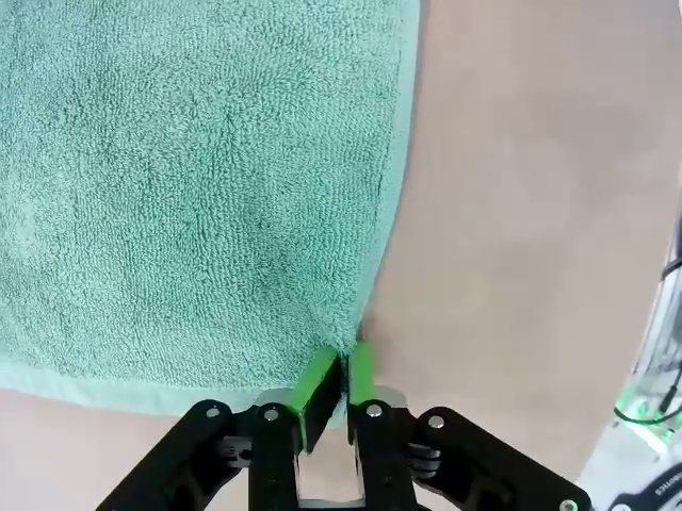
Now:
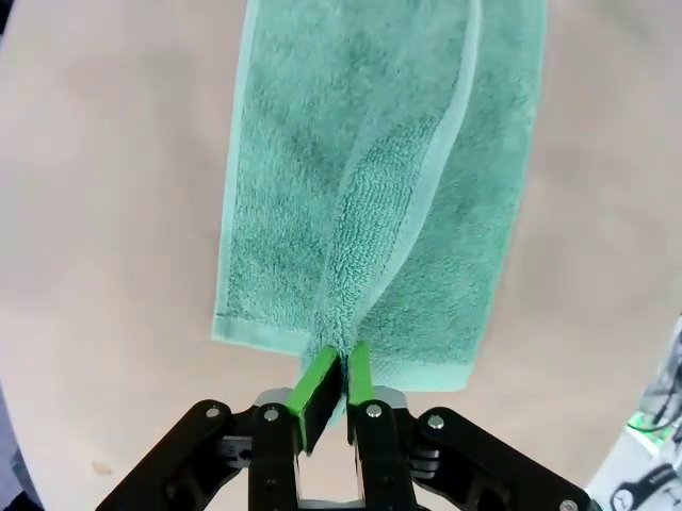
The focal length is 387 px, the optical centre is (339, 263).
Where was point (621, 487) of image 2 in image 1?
[619, 500]
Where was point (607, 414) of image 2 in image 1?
[549, 444]
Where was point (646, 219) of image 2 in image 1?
[540, 108]
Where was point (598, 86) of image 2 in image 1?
out of view
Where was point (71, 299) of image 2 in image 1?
out of view
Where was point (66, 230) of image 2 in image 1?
out of view
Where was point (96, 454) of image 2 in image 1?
out of view
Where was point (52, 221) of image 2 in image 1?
out of view
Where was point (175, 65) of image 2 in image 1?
out of view
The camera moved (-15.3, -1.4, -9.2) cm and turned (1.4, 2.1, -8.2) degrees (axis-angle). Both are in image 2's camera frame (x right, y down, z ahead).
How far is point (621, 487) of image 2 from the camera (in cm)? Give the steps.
Match in image 1: (619, 500)
Lens distortion: too large to triangulate
Depth by eye: about 38.7 cm
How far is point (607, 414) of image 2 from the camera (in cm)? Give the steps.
Match in image 1: (549, 444)
Lens distortion: too large to triangulate
Depth by eye: about 28.4 cm
